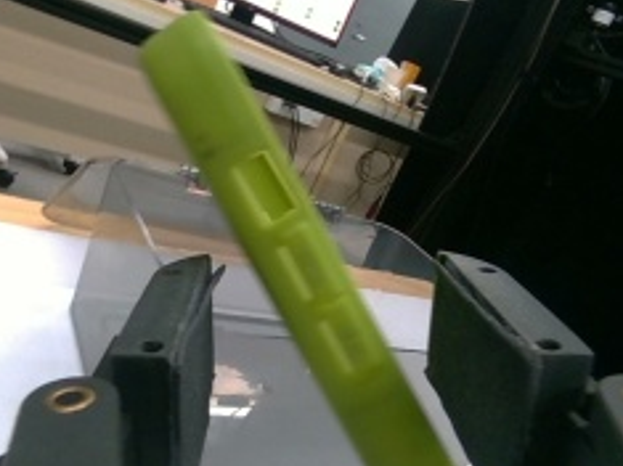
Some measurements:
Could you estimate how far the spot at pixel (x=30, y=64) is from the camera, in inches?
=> 51.1
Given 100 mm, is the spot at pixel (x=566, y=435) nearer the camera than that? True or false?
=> True.
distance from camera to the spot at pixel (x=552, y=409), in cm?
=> 7.4
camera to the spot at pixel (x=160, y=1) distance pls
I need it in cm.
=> 143.2
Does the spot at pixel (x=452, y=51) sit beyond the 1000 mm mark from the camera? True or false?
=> True.
